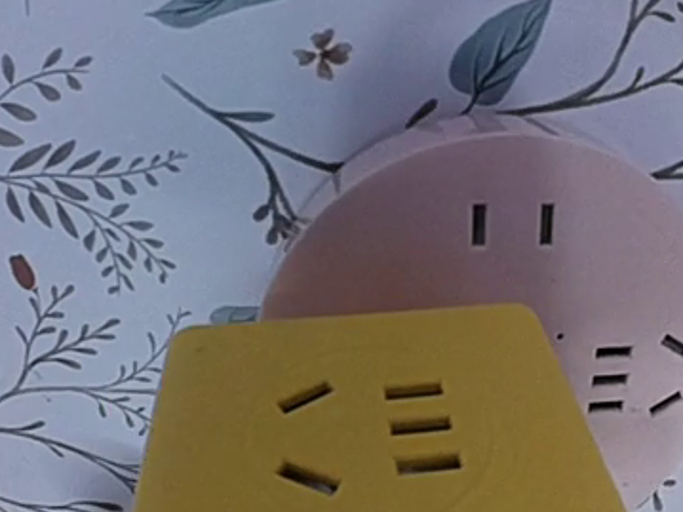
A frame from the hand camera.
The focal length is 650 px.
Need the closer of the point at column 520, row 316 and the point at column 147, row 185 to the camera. the point at column 520, row 316
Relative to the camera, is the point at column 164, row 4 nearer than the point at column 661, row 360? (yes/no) no
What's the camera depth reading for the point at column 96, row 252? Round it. about 15 centimeters
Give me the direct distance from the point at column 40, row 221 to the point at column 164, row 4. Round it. about 6 centimeters
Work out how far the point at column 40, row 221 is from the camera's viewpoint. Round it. about 15 centimeters
